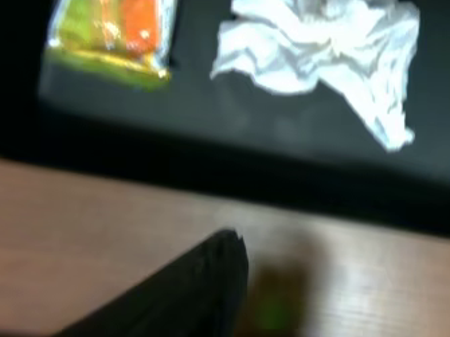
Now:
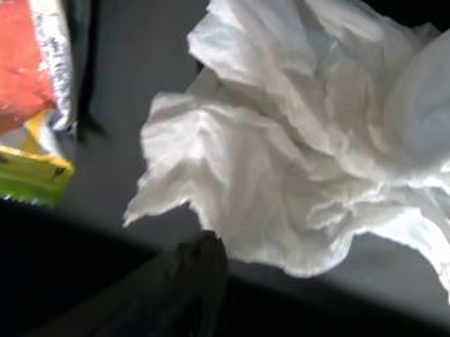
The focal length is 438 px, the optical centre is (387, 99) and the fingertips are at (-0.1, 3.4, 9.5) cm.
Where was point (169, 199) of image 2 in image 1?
[234, 59]
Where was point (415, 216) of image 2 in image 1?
[345, 68]
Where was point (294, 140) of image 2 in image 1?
[287, 38]
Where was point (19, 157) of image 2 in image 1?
[141, 69]
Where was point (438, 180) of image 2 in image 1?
[354, 51]
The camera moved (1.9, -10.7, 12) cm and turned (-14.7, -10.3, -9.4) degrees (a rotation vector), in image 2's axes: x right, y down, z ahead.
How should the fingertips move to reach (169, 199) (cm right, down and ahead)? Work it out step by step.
Match in image 1: (234, 59)
Lens distortion: small
With the camera's turn undone = (234, 59) rotated by (14.7, 10.3, 9.4) degrees = (329, -74)
Parallax in y = -74 − 199 = -273 px
Pixels from centre = -74 − 99 = -173 px
Depth = (focal length × move down − pixels from centre × move ahead) ÷ parallax = (438 × (-10.7) − (-173) × 12) ÷ (-273) = (-4686.6 − (-2076)) ÷ (-273) = -2610.6 ÷ (-273) = 9.6 cm
Right of the camera = (x − centre x) × depth ÷ focal length = (169 − 387) × 9.6 ÷ 438 = -4.8 cm
Down from the camera = (y − centre y) × depth ÷ focal length = (199 − 99) × 9.6 ÷ 438 = 2.2 cm
Offset = (right, down, depth) − fingertips = (-4.8, 2.2, 9.6) − (-0.1, 3.4, 9.5) = (-4.7, -1.2, 0.1) cm
If I closed now, would that point be between the fingertips? maybe
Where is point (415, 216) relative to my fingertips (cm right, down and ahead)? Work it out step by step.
Match in image 1: (345, 68)
Lens distortion: small
With the camera's turn undone = (345, 68) rotated by (14.7, 10.3, 9.4) degrees = (439, -50)
Parallax in y = -50 − 216 = -266 px
Pixels from centre = -50 − 99 = -149 px
Depth = (focal length × move down − pixels from centre × move ahead) ÷ parallax = (438 × (-10.7) − (-149) × 12) ÷ (-266) = (-4686.6 − (-1788)) ÷ (-266) = -2898.6 ÷ (-266) = 10.9 cm
Right of the camera = (x − centre x) × depth ÷ focal length = (415 − 387) × 10.9 ÷ 438 = 0.7 cm
Down from the camera = (y − centre y) × depth ÷ focal length = (216 − 99) × 10.9 ÷ 438 = 2.9 cm
Offset = (right, down, depth) − fingertips = (0.7, 2.9, 10.9) − (-0.1, 3.4, 9.5) = (0.8, -0.5, 1.4) cm
If I closed now, would that point be between the fingertips? maybe
